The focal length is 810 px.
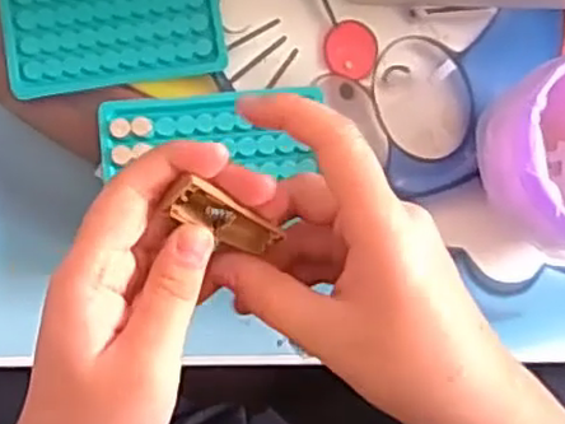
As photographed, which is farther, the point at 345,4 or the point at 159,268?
the point at 345,4

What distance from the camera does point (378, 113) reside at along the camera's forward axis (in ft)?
1.715

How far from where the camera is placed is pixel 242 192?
30.3 centimetres

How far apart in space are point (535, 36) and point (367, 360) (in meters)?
0.310

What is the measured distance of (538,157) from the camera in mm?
440

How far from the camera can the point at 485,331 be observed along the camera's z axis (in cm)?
31.8

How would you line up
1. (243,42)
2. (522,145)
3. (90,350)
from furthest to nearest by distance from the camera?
(243,42) > (522,145) > (90,350)

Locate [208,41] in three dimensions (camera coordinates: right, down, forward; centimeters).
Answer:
(-4.6, -10.5, 49.4)

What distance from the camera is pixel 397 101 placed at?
0.524 metres

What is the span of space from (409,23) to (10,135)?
0.859 feet

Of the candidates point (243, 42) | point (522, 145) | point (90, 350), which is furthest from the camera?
point (243, 42)

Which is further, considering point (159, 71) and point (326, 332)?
point (159, 71)

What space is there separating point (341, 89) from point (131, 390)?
28.5 centimetres

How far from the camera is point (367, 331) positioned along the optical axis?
0.302 m

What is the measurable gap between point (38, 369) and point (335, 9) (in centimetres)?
31.5

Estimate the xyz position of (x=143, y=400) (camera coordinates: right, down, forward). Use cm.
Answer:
(-4.9, 6.6, 28.7)

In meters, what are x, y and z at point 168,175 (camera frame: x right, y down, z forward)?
(-0.042, -0.013, 0.295)

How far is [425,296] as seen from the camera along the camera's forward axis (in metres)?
0.299

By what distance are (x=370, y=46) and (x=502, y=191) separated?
4.95 inches

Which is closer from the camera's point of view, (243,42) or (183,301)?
(183,301)

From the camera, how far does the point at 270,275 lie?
0.312m

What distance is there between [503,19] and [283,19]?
144mm

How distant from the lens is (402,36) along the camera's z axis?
1.727 feet
